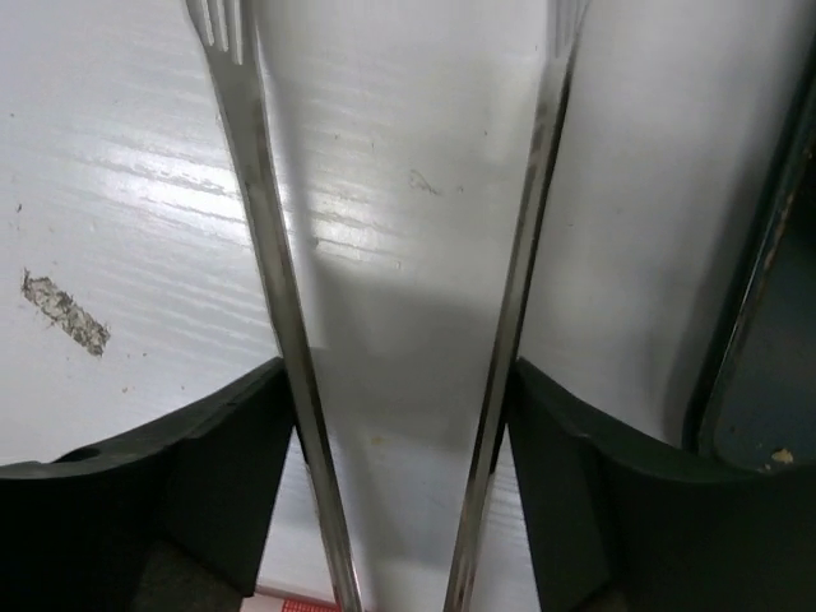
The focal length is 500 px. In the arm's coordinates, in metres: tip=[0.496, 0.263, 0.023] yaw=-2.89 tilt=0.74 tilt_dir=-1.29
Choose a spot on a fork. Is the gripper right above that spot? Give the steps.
Fork: pixel (225, 22)
Where the gripper would land: (400, 365)
Error right in the image ≈ -0.047 m
Error up in the image ≈ 0.097 m
Image right, in the arm's axes = (cos(yaw), sin(yaw)) = (cos(-2.89), sin(-2.89)) = (-0.969, -0.249)
Image up, in the arm's axes = (-sin(yaw), cos(yaw)) = (0.249, -0.969)
Move = error right × image right + error up × image up = -0.047 × (-0.969, -0.249) + 0.097 × (0.249, -0.969) = (0.070, -0.082) m
Goal = tip + move = (0.496, 0.263) + (0.070, -0.082) = (0.566, 0.181) m
Length of the move = √(0.070² + (-0.082)²) = 0.108 m
Lined up (within 0.02 m)? 0.108 ≥ 0.02, so no
